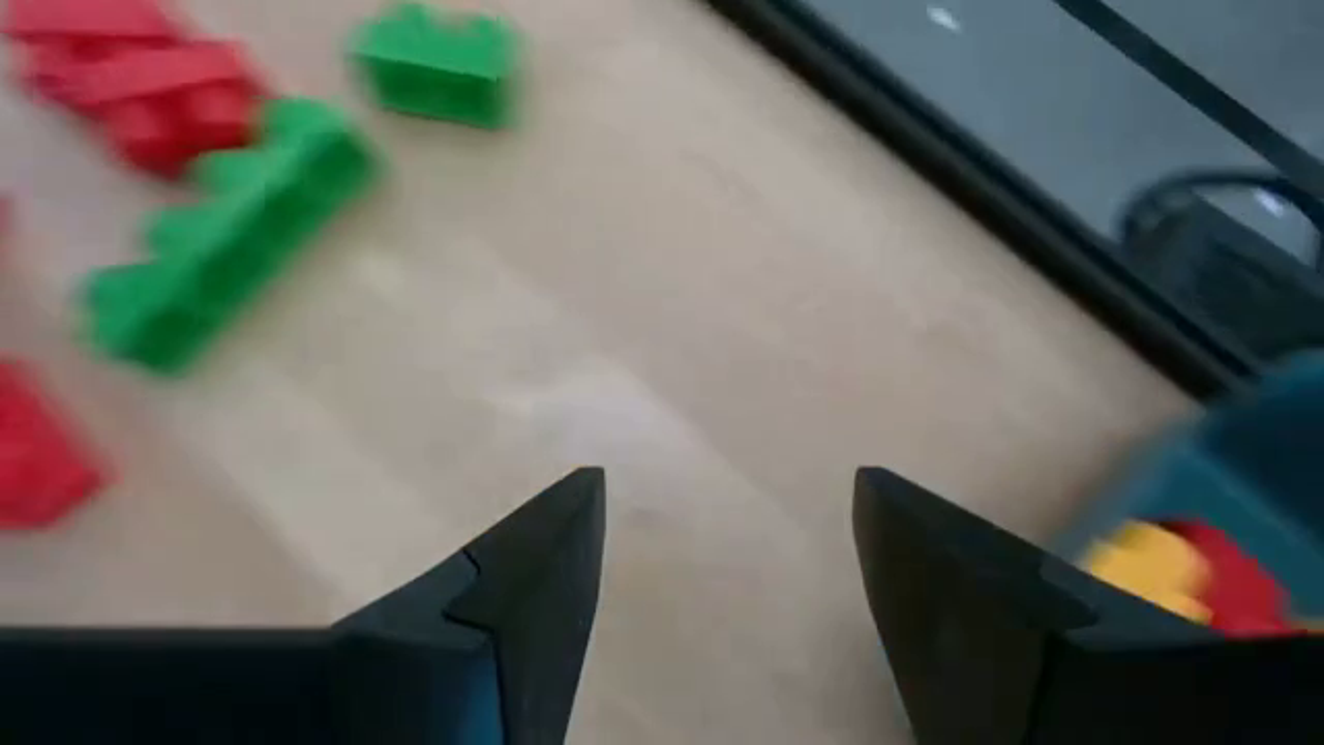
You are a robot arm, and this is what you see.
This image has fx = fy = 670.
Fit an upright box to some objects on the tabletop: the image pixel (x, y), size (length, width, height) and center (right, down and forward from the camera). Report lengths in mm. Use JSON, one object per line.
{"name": "green toy block", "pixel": [207, 257], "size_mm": [120, 42, 32], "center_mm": [-172, -57, 267]}

